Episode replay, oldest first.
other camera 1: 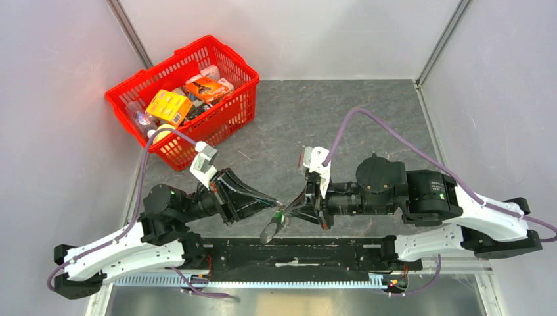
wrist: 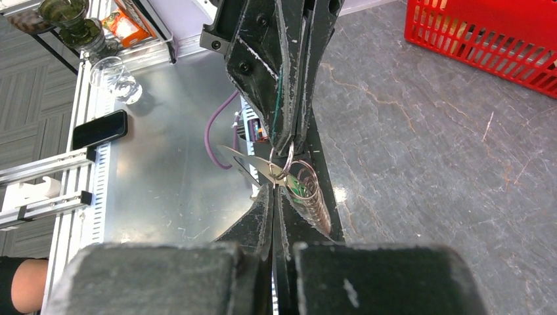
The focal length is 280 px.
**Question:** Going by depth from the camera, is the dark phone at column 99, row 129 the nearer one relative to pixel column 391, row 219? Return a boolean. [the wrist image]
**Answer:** False

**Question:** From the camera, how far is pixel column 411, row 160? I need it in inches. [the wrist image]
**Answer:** 21.0

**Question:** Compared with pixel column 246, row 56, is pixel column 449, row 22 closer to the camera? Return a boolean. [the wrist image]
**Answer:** False

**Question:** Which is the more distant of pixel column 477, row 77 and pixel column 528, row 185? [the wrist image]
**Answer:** pixel column 477, row 77

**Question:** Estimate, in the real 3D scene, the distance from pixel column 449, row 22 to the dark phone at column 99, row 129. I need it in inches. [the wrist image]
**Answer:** 31.5

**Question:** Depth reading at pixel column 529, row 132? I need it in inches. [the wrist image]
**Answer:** 20.1

